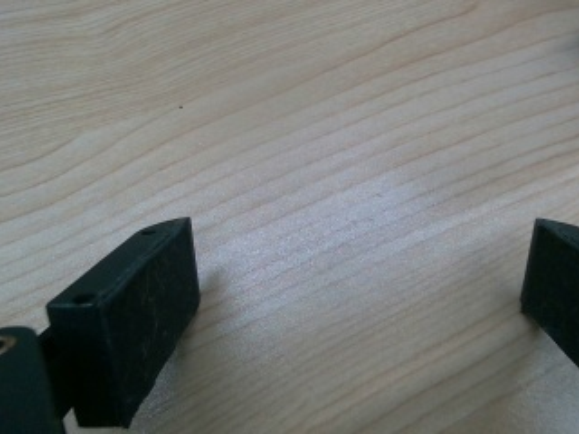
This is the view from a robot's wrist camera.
what's the real distance the point at (4, 205) to the point at (131, 248)
(in centimetres) Format: JSON
Answer: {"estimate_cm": 7.1}
camera to the point at (29, 250) distance pls
(in centimetres) Format: JSON
Answer: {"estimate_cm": 11.3}
Give me the range from the camera to the point at (82, 28). (in centimetres) Format: JSON
Answer: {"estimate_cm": 15.7}
The point at (297, 358) or the point at (17, 40), which one's closer? Format: JSON
Answer: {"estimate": "point at (297, 358)"}
Estimate the camera's range to the point at (505, 302). (in centimetres) Format: JSON
Answer: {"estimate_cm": 9.6}
